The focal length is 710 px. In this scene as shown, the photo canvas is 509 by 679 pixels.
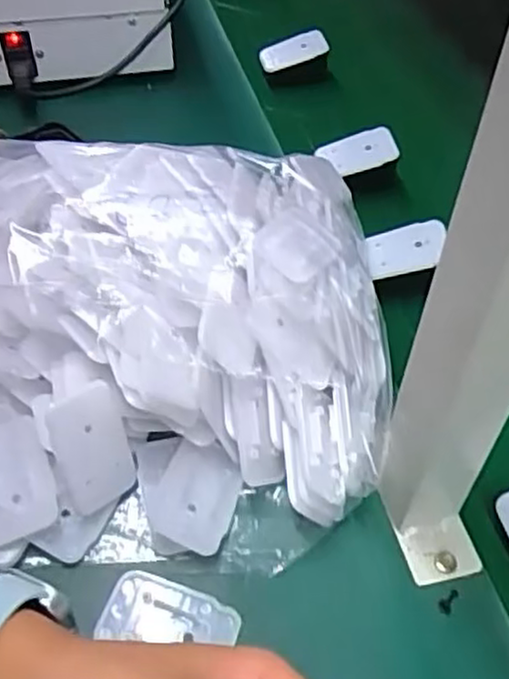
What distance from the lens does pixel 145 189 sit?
442 mm

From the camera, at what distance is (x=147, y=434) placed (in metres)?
0.439

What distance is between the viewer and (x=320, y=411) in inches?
16.72

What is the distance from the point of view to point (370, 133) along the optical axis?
597 millimetres

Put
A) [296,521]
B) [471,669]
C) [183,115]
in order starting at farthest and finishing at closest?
[183,115] → [296,521] → [471,669]

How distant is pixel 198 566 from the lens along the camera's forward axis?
1.315 ft

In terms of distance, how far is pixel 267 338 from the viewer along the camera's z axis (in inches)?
15.86

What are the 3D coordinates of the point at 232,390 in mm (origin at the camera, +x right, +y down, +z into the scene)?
(-13, 29, 412)

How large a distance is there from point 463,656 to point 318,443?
0.415 feet

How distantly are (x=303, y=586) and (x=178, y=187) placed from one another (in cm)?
24.6

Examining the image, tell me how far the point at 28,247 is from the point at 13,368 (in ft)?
0.243

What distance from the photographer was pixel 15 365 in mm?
431

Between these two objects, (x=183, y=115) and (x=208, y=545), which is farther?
(x=183, y=115)

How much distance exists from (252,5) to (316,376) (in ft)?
2.215

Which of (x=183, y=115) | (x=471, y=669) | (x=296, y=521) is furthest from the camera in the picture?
(x=183, y=115)

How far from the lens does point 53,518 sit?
40.5 centimetres

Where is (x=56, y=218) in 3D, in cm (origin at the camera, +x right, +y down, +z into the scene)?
(-12.3, -7.5, 43.4)

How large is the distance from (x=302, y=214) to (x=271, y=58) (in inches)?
13.17

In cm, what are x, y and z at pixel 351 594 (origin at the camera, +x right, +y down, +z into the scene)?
(5.2, 13.5, 39.5)

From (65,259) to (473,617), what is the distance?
298 mm

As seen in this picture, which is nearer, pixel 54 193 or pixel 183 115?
pixel 54 193

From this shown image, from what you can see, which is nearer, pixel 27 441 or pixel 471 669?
pixel 471 669

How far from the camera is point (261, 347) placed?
1.321ft
